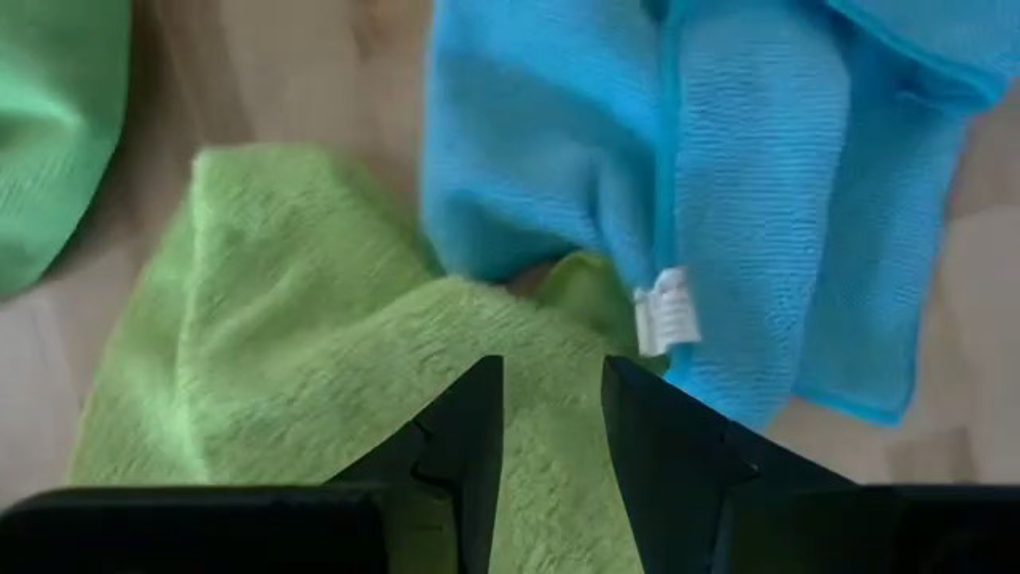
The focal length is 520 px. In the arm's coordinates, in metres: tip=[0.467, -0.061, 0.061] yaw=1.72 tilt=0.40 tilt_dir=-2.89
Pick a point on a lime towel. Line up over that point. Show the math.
Lime towel: pixel (66, 37)
Going straight down, the gripper lands at: (553, 358)
Error right in the image ≈ -0.164 m
Error up in the image ≈ 0.109 m
Image right, in the arm's axes = (cos(yaw), sin(yaw)) = (cos(1.72), sin(1.72)) = (-0.149, 0.989)
Image up, in the arm's axes = (-sin(yaw), cos(yaw)) = (-0.989, -0.149)
Move = error right · image right + error up · image up = -0.164 · (-0.149, 0.989) + 0.109 · (-0.989, -0.149) = (-0.083, -0.178) m
Target = tip + move = (0.467, -0.061) + (-0.083, -0.178) = (0.384, -0.239) m
Distance to move = √((-0.083)² + (-0.178)²) = 0.196 m
Lined up to begin with (within 0.02 m)? 0.196 ≥ 0.02, so no
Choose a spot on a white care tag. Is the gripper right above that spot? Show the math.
White care tag: pixel (671, 310)
Going straight down, the gripper lands at: (553, 358)
Error right in the image ≈ 0.031 m
Error up in the image ≈ 0.016 m
Image right, in the arm's axes = (cos(yaw), sin(yaw)) = (cos(1.72), sin(1.72)) = (-0.149, 0.989)
Image up, in the arm's axes = (-sin(yaw), cos(yaw)) = (-0.989, -0.149)
Move = error right · image right + error up · image up = 0.031 · (-0.149, 0.989) + 0.016 · (-0.989, -0.149) = (-0.020, 0.028) m
Target = tip + move = (0.467, -0.061) + (-0.020, 0.028) = (0.447, -0.033) m
Distance to move = √((-0.020)² + 0.028²) = 0.034 m
Lined up (within 0.02 m)? 0.034 ≥ 0.02, so no
